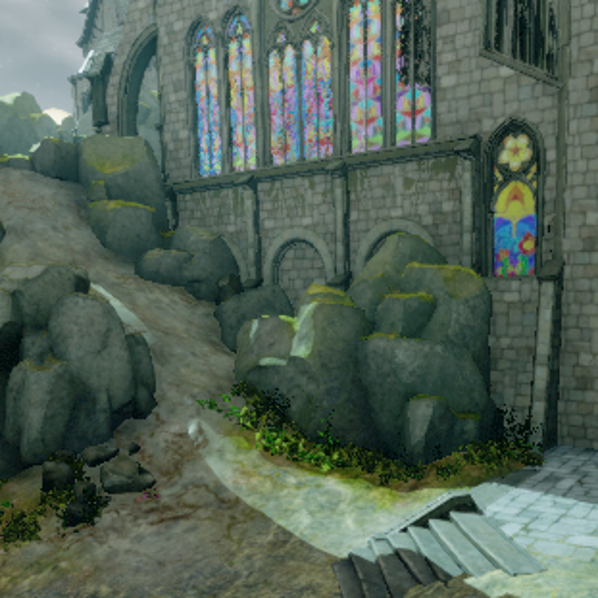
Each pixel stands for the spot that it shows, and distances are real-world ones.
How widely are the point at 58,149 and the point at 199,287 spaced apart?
9012 mm

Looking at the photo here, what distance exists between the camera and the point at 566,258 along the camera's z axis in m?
20.2

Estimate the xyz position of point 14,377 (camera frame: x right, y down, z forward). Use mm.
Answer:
(-7775, 2444, 19117)

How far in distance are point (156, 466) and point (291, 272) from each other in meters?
12.4

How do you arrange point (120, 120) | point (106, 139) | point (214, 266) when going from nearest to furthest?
point (214, 266) → point (106, 139) → point (120, 120)

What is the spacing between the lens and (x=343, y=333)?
21262 mm

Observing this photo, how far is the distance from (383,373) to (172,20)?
21.6 m

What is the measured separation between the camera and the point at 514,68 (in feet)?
71.2

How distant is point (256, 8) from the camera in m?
29.6

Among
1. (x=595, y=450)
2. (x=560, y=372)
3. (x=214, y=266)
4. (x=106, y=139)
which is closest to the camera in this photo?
(x=595, y=450)

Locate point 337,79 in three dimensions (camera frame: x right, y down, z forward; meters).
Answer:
(1.83, -8.43, 26.77)

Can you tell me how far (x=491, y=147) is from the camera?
878 inches

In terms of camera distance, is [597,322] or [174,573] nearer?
[174,573]

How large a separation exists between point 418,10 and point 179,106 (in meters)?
20.1

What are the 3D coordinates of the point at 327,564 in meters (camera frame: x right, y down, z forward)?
(0.63, 6.05, 13.35)

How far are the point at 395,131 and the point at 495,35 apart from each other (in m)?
5.24

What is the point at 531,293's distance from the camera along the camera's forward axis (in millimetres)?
20527

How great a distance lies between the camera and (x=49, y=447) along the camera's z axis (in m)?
18.4

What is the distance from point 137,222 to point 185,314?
560 cm

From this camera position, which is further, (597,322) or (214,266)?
(214,266)

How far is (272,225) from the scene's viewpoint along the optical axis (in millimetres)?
28823

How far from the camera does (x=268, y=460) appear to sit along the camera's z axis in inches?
734

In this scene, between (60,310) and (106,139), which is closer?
(60,310)
